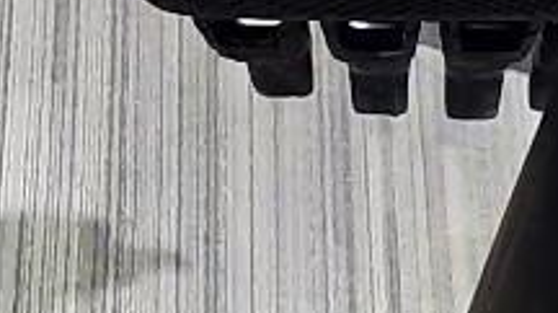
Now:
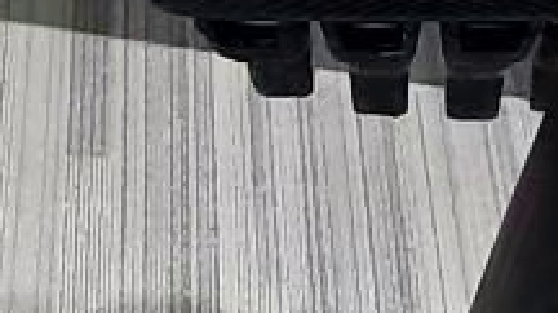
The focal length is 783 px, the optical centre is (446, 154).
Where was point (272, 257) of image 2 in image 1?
[68, 158]
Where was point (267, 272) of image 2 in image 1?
[60, 173]
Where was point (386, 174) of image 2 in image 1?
[207, 84]
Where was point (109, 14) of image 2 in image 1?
out of view
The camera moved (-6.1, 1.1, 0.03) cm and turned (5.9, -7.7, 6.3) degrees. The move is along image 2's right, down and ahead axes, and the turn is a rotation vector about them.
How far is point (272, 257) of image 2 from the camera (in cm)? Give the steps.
In image 1: (68, 158)
Lens distortion: small
Without the rotation = (68, 158) rotated by (-5.9, 7.7, -6.3) degrees = (195, 271)
Disparity in x = 195 - 272 = -77 px
Pixels from centre = 195 - 446 = -251 px
Depth = (focal length × move right - pixels from centre × move ahead) / disparity = (783 × (-6.1) - (-251) × 0.03) / (-77) = (-4776.3 - (-7.53)) / (-77) = -4768.77 / (-77) = 61.9 cm
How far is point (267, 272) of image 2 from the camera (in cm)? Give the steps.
In image 1: (60, 173)
Lens distortion: small
Without the rotation = (60, 173) rotated by (-5.9, 7.7, -6.3) degrees = (189, 286)
Disparity in x = 189 - 267 = -78 px
Pixels from centre = 189 - 446 = -257 px
Depth = (focal length × move right - pixels from centre × move ahead) / disparity = (783 × (-6.1) - (-257) × 0.03) / (-78) = (-4776.3 - (-7.71)) / (-78) = -4768.59 / (-78) = 61.1 cm
